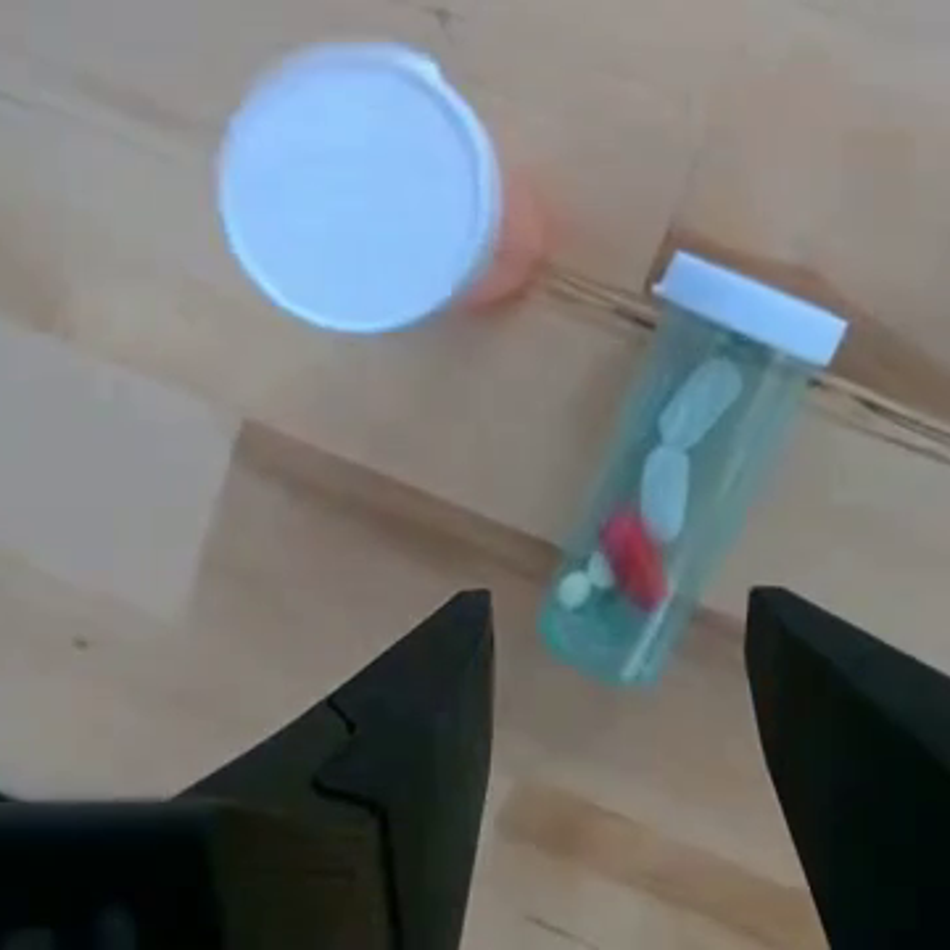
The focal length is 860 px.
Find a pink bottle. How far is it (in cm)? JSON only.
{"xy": [373, 191], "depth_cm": 7.8}
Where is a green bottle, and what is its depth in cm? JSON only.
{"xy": [674, 502], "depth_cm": 14.5}
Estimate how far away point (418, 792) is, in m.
0.07
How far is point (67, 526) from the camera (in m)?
0.16
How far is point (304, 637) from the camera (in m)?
0.16
